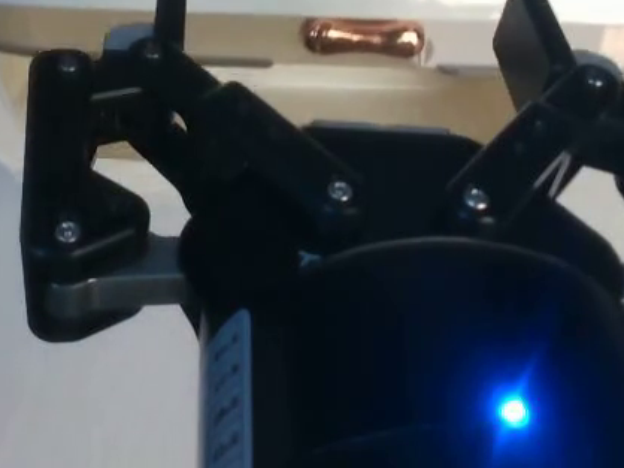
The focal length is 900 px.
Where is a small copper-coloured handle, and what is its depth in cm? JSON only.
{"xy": [400, 39], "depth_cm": 32.2}
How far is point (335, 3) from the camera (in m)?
0.32
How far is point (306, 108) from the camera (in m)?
0.59
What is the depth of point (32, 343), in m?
0.66
